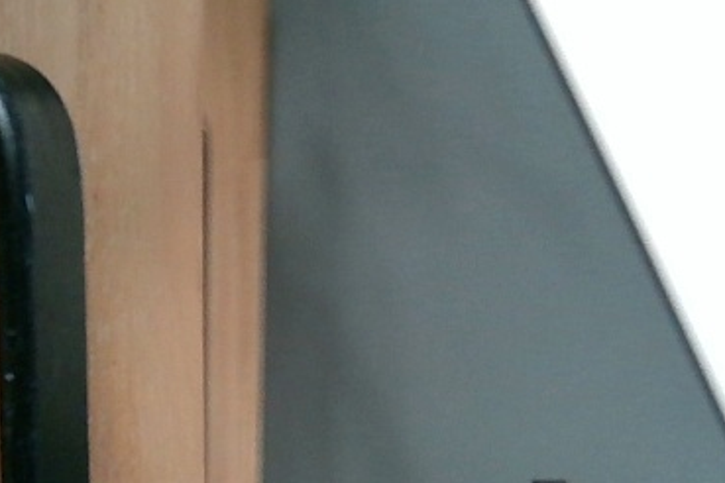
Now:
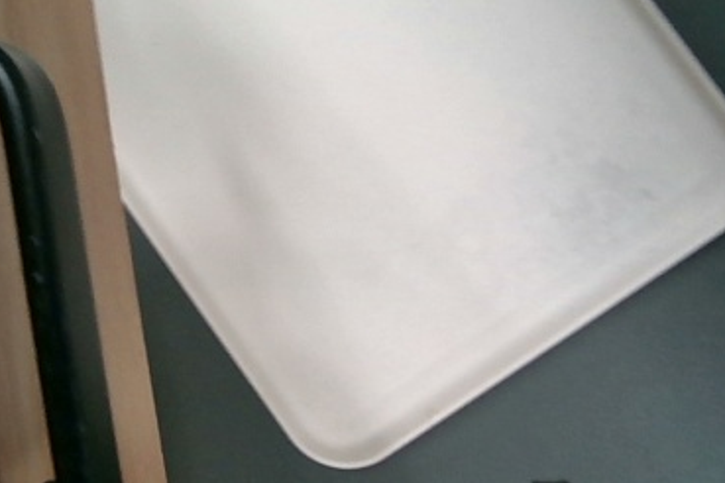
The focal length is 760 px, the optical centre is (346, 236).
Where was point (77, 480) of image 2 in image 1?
on the gripper
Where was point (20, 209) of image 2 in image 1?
moved
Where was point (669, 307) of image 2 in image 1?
out of view
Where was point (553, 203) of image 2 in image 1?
out of view
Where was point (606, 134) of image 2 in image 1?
out of view
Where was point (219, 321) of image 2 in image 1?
[693, 328]
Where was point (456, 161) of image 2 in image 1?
out of view
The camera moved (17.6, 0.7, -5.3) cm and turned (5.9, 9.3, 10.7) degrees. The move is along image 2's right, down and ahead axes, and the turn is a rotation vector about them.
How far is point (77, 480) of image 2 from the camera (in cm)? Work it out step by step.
Match in image 1: it moves with the camera, so can't triangulate
Estimated depth ≈ 13.1 cm
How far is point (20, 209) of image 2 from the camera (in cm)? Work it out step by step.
Match in image 1: it moved, so can't triangulate
Estimated depth ≈ 13.4 cm
